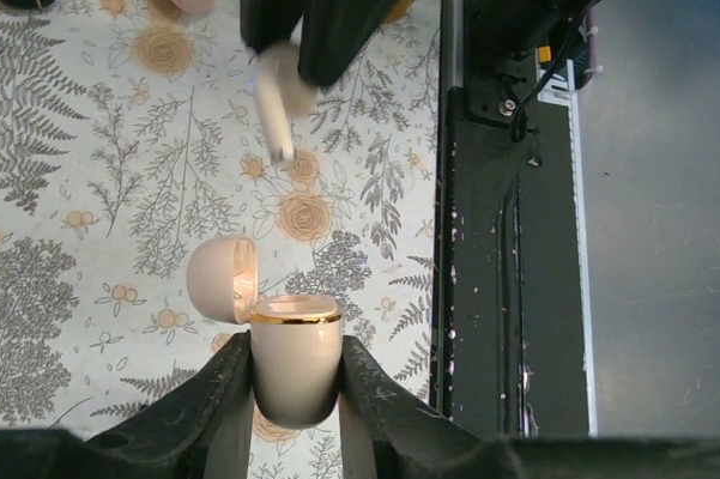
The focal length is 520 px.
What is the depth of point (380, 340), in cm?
38.6
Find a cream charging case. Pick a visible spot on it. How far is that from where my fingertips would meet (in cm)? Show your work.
Where the fingertips would meet: pixel (295, 347), depth ≈ 14.9 cm
Cream charging case: pixel (295, 319), depth ≈ 11.6 cm
Forward = object depth - fingertip depth = 11.6 - 14.9 = -3.3 cm
Right of the fingertips ≈ 0.0 cm
Down from the fingertips ≈ -1.0 cm
Total distance = √(forward² + right² + down²) = √((-3.3)² + 0.0² + (-1.0)²) = 3.4 cm
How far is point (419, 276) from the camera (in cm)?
40.7
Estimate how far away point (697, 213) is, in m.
0.488
